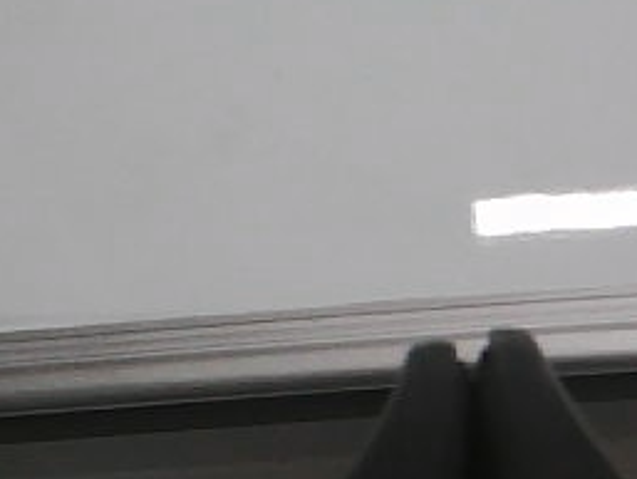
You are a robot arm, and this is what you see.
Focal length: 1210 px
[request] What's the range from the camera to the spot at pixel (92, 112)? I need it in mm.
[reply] 343 millimetres or so.
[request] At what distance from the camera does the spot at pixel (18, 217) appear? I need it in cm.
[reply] I'd estimate 34.6 centimetres.
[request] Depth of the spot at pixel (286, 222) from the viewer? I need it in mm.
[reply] 329 millimetres.
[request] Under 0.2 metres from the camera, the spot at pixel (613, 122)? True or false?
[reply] False
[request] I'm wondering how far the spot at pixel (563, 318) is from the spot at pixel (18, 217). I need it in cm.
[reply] Roughly 15.0 centimetres.
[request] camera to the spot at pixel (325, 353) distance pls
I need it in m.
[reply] Roughly 0.322 metres from the viewpoint.
